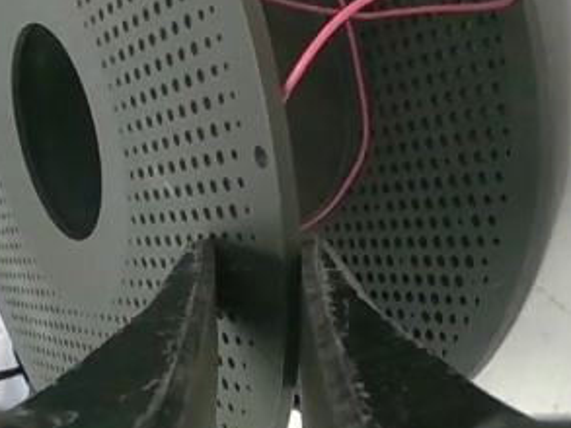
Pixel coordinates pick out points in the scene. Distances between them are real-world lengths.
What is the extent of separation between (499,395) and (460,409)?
120mm

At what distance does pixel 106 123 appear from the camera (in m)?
0.175

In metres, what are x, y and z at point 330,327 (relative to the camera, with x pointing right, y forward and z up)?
(0.005, 0.101, -0.013)

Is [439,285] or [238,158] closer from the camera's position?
[238,158]

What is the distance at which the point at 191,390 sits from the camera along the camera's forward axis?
8.4 cm

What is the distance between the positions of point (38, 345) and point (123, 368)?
17.0 centimetres

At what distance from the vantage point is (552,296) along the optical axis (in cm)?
17.6

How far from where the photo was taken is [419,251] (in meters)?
0.197

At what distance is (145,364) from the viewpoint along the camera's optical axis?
3.52 inches

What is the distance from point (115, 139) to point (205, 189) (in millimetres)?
35

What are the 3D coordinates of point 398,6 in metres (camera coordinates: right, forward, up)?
(0.026, 0.192, 0.048)

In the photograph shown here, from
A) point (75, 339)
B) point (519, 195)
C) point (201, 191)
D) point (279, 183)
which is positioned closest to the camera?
point (279, 183)

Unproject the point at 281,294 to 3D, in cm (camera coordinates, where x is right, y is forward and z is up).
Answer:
(-0.1, 13.3, -1.2)

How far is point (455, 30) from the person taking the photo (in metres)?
0.179

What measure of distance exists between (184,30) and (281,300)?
48 mm

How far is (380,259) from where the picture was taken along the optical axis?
209mm

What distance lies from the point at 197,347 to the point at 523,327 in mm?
108

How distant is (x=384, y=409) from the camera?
0.077m

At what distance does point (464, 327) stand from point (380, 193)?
0.123 feet

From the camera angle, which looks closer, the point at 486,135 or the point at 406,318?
the point at 486,135

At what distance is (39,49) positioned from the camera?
203 mm

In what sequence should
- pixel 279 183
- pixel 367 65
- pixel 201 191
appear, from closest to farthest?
pixel 279 183 < pixel 201 191 < pixel 367 65

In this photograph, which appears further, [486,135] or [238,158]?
[486,135]
